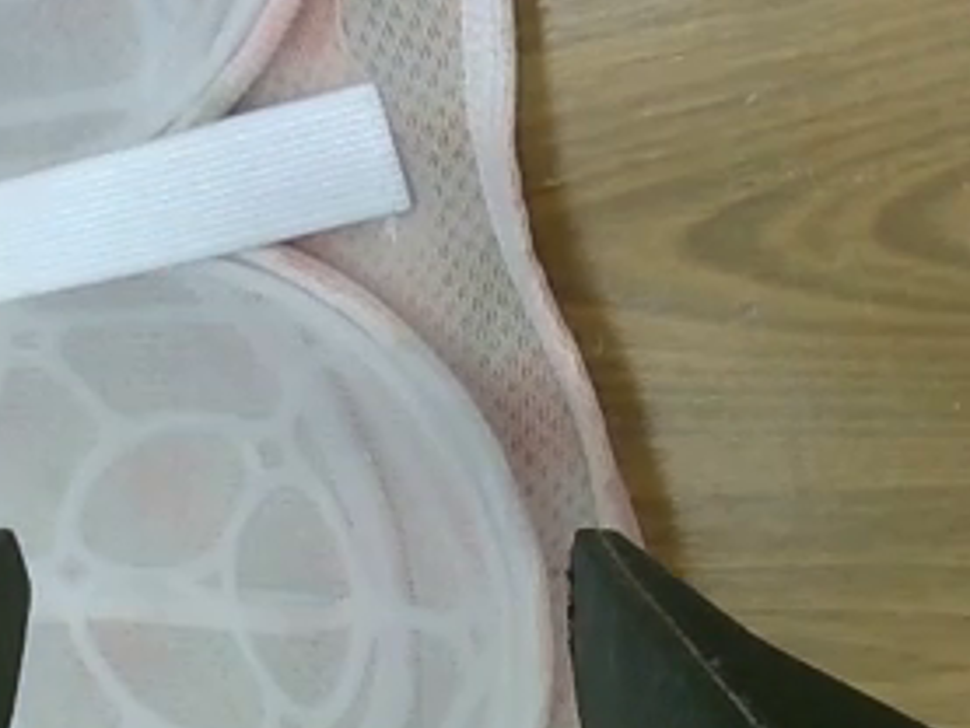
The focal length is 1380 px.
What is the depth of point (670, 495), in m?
0.239
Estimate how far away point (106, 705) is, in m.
0.289
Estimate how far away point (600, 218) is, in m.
0.231
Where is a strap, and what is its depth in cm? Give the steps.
Position in the image: (278, 173)
Edges: (84, 163), (112, 279)
Size in the image = √((112 − 84)² + (279 − 163)²) = 119 px
Real size ≈ 2.1 cm
Distance from the camera = focal length × real size ÷ size in the image = 1380 × 2.1 ÷ 119 = 24.4 cm
